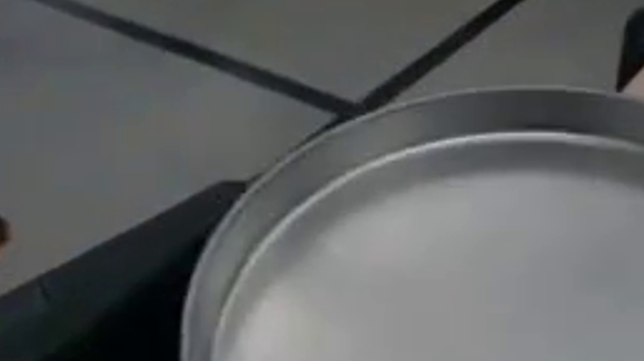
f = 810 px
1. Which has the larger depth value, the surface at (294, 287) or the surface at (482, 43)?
surface at (482, 43)
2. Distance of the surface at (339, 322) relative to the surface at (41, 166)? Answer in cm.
207.8
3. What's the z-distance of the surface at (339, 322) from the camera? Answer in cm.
9.8
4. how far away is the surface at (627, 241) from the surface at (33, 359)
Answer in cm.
7.1
